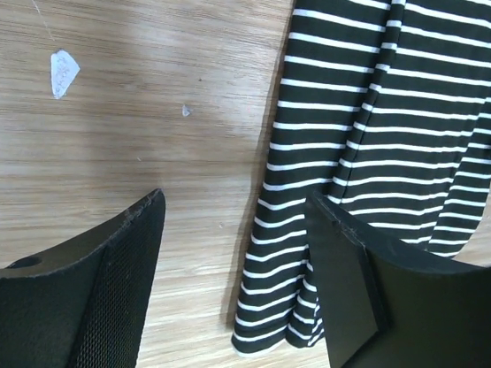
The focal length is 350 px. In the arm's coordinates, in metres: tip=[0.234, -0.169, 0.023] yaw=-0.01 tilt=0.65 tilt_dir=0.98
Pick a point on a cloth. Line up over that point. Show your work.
Cloth: pixel (403, 87)
Spot straight below the gripper: (223, 185)
Offset right in the image ~ 0.090 m
Offset up in the image ~ 0.043 m
Image right, in the arm's axes = (cos(yaw), sin(yaw)) = (cos(-0.01), sin(-0.01)) = (1.000, -0.010)
Image up, in the arm's axes = (-sin(yaw), cos(yaw)) = (0.010, 1.000)
Move = offset right * image right + offset up * image up = 0.090 * (1.000, -0.010) + 0.043 * (0.010, 1.000) = (0.090, 0.042) m
New position = tip + move = (0.234, -0.169) + (0.090, 0.042) = (0.324, -0.127) m
Distance to move = sqrt(0.090**2 + 0.042**2) = 0.099 m
Lined up already (within 0.02 m)? 0.099 >= 0.02, so no
